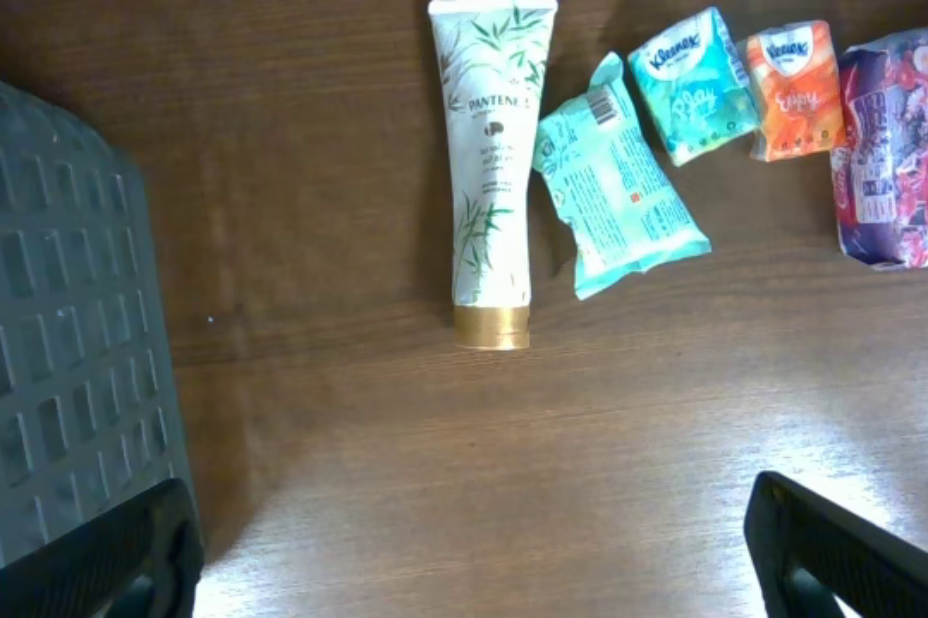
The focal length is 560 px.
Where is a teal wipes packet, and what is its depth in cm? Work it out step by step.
Position in the image: (621, 208)
Edge pixels: (579, 98), (644, 271)
Size in pixels = √((644 - 579)² + (271 - 98)²) = 185 px
Actual size ≈ 11.0 cm
Depth = focal length · actual size / size in pixels = 560 · 11.0 / 185 = 33.3 cm
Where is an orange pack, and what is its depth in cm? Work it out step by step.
Position in the image: (789, 52)
Edge pixels: (754, 94), (838, 86)
Size in pixels = √((838 - 754)² + (94 - 86)²) = 84 px
Actual size ≈ 4.9 cm
Depth = focal length · actual size / size in pixels = 560 · 4.9 / 84 = 32.7 cm
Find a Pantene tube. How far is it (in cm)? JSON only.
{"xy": [492, 33], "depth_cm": 32.8}
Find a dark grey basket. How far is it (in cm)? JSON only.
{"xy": [52, 412], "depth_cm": 24.3}
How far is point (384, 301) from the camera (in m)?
0.376
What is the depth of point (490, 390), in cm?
38.6
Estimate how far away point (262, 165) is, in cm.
36.2
